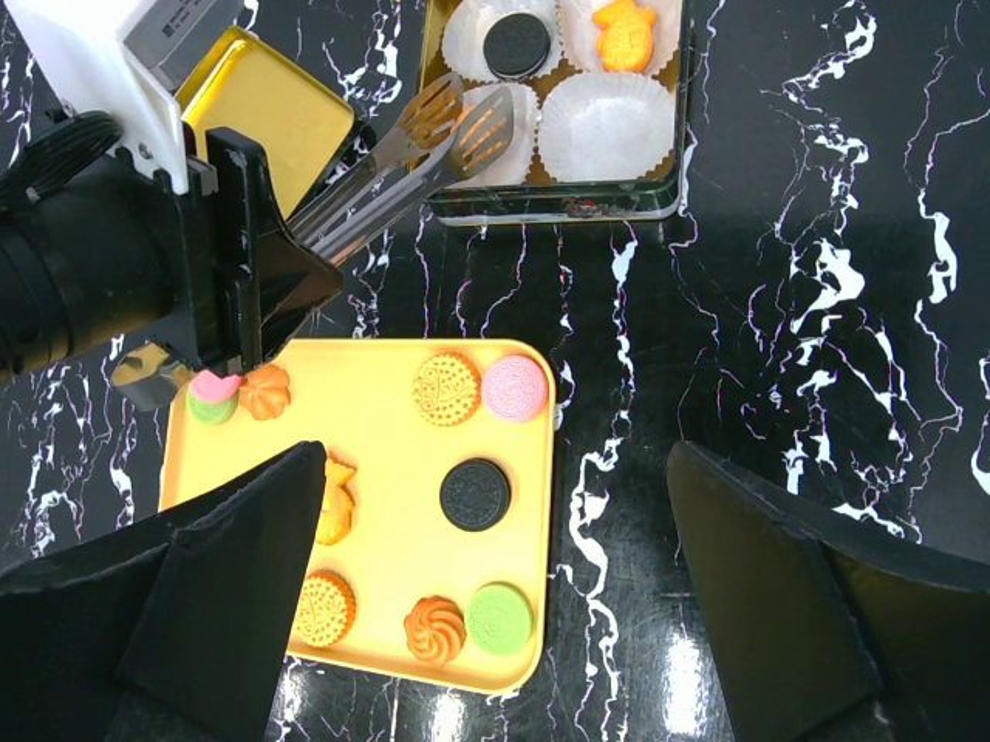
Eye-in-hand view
(1) Would moving the gripper right in the camera's view bring it closer to the orange cookie near [328, 609]?
Solution: No
(2) If one arm comes in from the left edge of the photo and another from the right, which arm is nearer to the orange cookie near [328, 609], left or right?
Solution: Left
